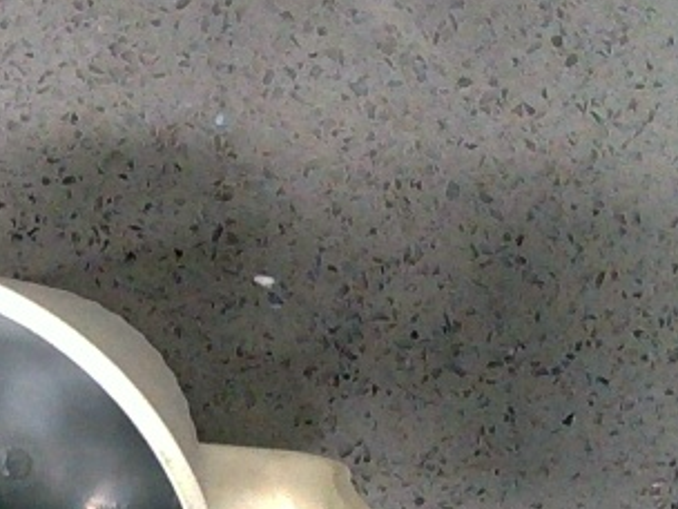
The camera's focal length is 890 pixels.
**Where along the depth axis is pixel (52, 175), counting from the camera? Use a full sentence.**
Pixel (52, 175) sits 0.184 m from the camera.

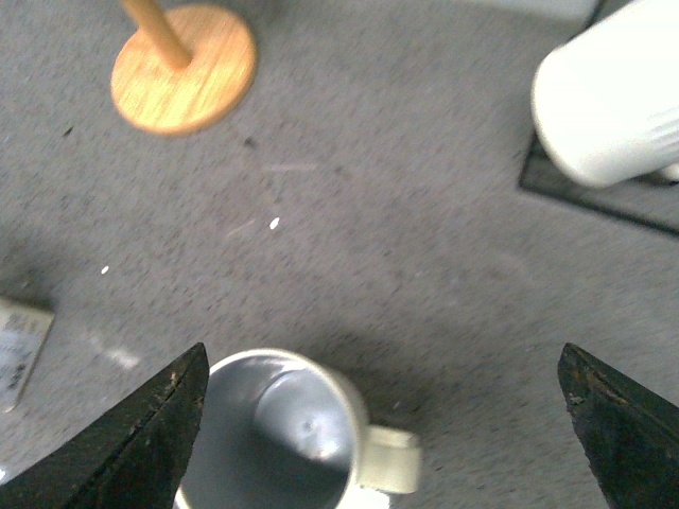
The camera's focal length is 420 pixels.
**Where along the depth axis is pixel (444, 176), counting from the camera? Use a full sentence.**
Pixel (444, 176) sits 0.310 m from the camera.

